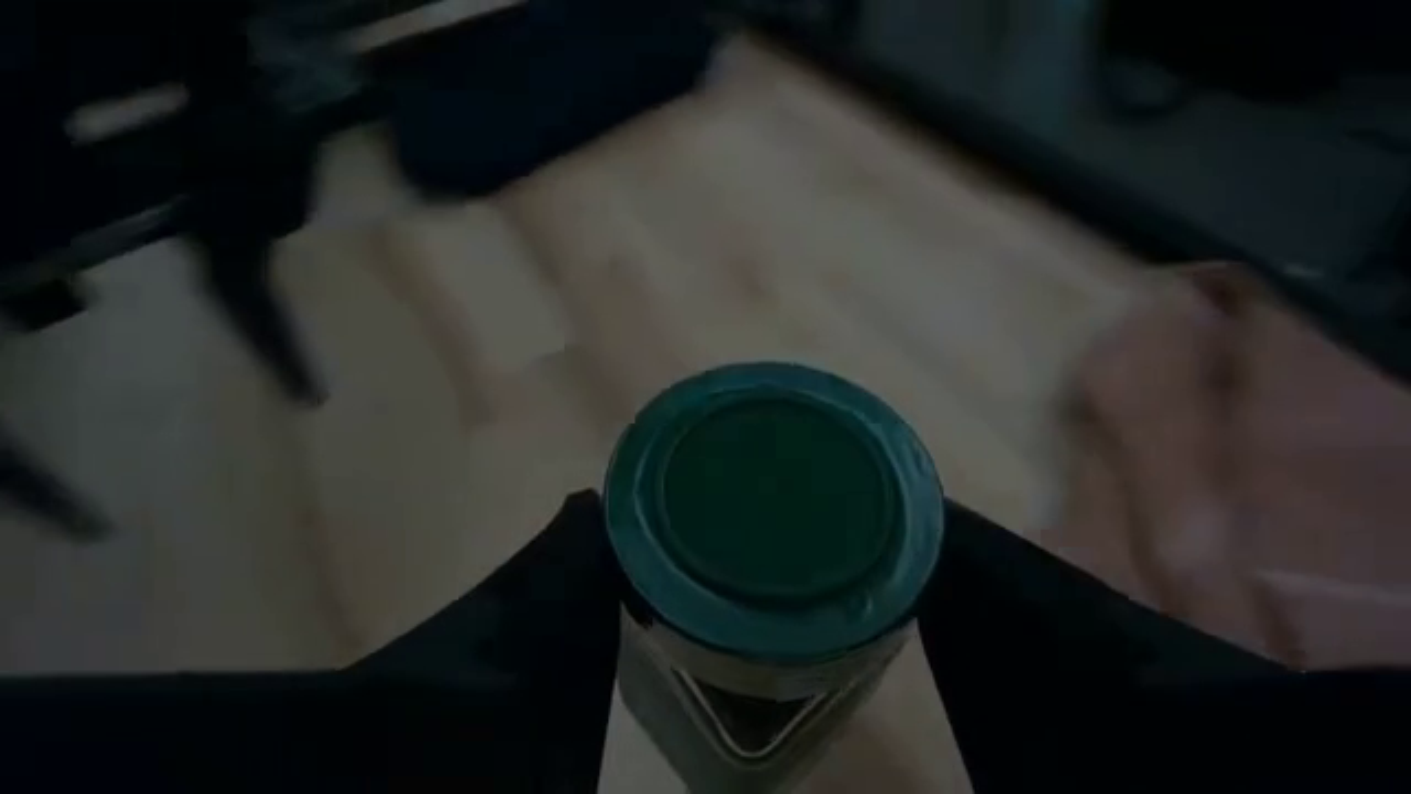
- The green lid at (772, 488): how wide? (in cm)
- 4.3 cm
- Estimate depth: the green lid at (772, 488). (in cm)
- 9.3 cm
